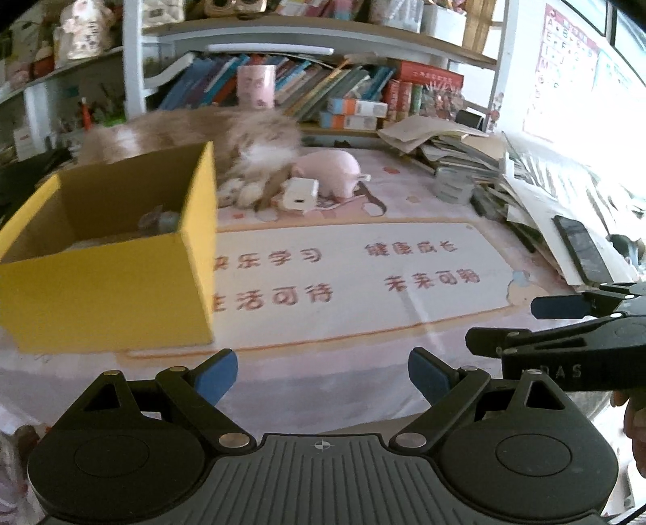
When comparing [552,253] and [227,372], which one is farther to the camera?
[552,253]

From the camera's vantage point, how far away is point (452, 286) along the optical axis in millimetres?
347

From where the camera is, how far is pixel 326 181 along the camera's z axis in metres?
0.451

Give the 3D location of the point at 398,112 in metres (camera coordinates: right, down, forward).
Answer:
(0.217, -0.489, 0.766)

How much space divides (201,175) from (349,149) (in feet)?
1.713

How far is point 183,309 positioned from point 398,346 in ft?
0.638

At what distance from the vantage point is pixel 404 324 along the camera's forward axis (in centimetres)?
29.5

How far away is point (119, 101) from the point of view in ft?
2.097

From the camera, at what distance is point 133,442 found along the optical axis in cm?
5.2

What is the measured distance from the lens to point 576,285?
0.332 m

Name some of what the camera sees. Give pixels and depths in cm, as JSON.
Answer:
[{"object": "pink plush pig", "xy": [328, 172], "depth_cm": 44.4}, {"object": "white charger block", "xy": [300, 195], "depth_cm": 40.3}, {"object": "fluffy cat", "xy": [194, 130], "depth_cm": 45.4}, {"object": "yellow cardboard box", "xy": [109, 290], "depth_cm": 18.5}, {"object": "printed mat", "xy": [342, 278], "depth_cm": 33.9}, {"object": "black phone", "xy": [581, 248], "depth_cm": 36.5}]

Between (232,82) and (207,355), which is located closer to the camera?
(207,355)

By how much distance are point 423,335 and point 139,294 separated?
258 millimetres

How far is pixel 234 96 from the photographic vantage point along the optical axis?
643 millimetres

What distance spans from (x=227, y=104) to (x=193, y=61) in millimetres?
159

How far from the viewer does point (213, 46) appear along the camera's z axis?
50.9 cm

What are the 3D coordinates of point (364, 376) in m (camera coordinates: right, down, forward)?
(0.035, 0.085, 0.252)

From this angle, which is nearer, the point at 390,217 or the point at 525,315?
the point at 525,315
